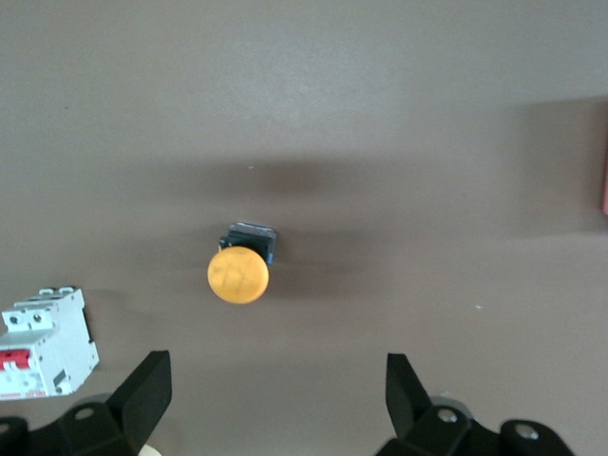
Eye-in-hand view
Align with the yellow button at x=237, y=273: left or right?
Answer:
left
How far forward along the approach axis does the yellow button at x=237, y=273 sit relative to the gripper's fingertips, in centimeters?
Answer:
7.5 centimeters
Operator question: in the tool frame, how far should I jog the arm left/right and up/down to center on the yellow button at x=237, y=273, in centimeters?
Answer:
left by 3.2 centimeters; up by 2.3 centimeters
